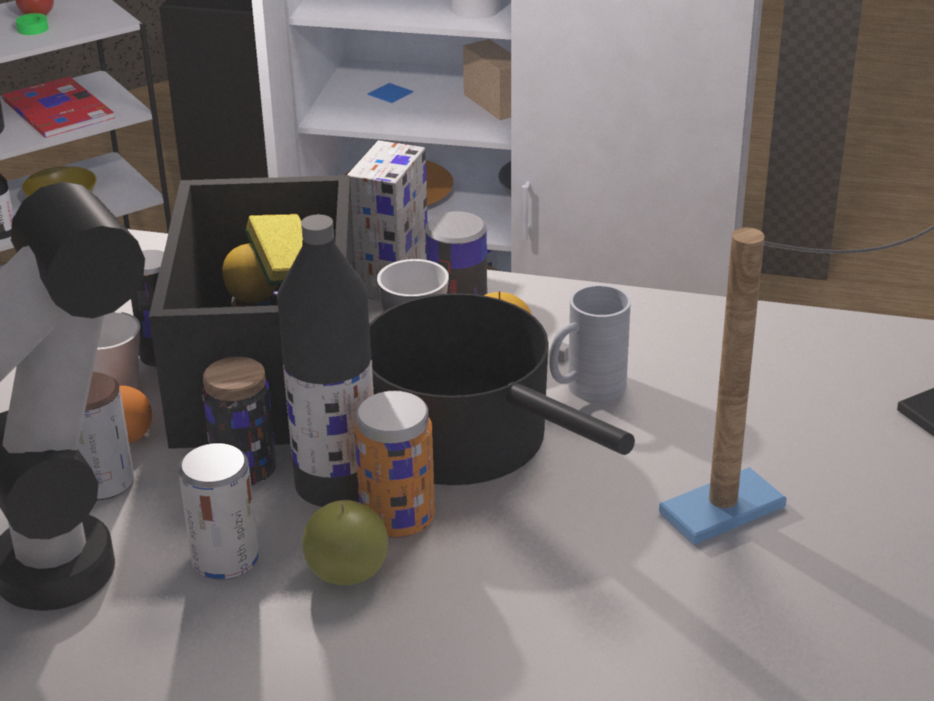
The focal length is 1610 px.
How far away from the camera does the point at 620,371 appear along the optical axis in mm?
1794

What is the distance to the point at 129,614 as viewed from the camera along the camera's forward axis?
1.527m

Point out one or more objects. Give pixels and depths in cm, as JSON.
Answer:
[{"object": "pot", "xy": [475, 362], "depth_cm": 182.6}, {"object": "box", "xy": [388, 209], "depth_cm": 191.3}]

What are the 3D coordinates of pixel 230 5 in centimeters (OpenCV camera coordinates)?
(-49.0, -71.5, 333.5)

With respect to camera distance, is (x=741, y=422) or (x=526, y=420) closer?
(x=741, y=422)

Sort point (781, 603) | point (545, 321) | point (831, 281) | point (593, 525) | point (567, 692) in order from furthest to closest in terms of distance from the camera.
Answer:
point (831, 281) > point (545, 321) > point (593, 525) > point (781, 603) > point (567, 692)

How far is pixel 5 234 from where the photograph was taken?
2.972 m

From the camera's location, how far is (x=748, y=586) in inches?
60.90

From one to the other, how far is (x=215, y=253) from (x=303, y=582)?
0.533 m

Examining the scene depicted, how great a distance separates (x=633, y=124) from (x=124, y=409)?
3.964ft

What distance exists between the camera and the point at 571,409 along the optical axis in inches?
61.83

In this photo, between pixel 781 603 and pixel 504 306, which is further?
pixel 504 306

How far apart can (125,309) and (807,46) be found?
1758 millimetres

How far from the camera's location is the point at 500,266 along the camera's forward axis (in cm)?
316.9

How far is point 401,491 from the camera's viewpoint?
1576 millimetres

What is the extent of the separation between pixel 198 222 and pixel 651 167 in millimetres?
1000

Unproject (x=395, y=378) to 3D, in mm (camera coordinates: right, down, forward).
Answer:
(-81, 32, 1805)

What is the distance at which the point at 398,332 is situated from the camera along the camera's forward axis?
1.779 metres
